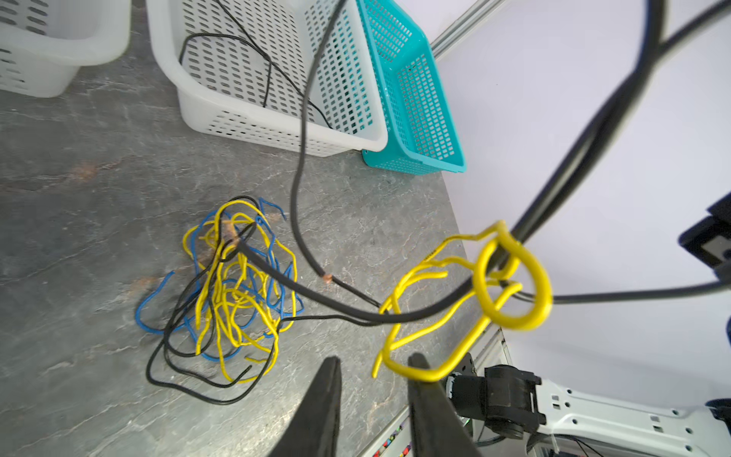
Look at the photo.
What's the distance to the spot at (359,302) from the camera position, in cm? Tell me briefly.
That's 39.0 cm.
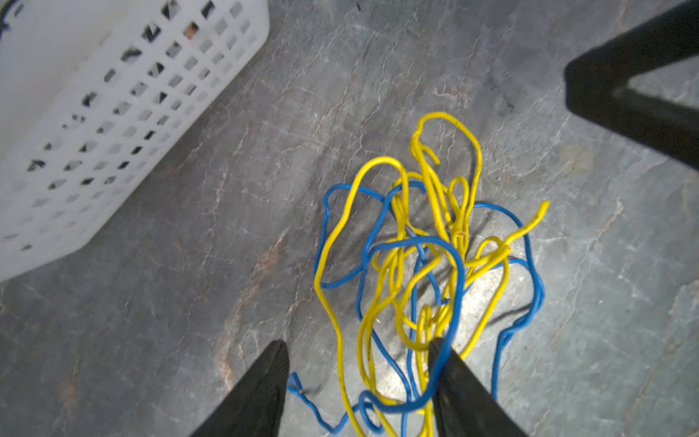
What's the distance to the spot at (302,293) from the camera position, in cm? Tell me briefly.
That's 16.2 cm.
